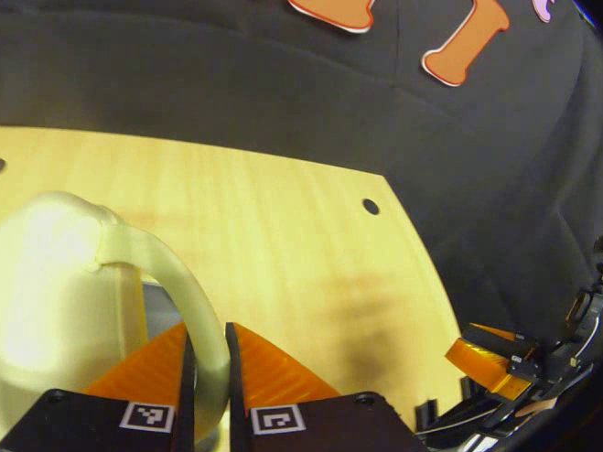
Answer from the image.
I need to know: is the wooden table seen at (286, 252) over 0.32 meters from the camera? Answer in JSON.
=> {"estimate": true}
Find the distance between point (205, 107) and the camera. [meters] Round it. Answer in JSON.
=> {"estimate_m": 0.48}
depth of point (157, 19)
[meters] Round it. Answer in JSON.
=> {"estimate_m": 0.28}
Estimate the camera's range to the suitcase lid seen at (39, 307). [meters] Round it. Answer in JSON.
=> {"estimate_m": 0.09}
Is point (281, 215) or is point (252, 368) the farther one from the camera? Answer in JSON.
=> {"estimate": "point (281, 215)"}
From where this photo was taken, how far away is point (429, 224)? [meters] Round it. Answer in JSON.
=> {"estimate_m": 1.09}
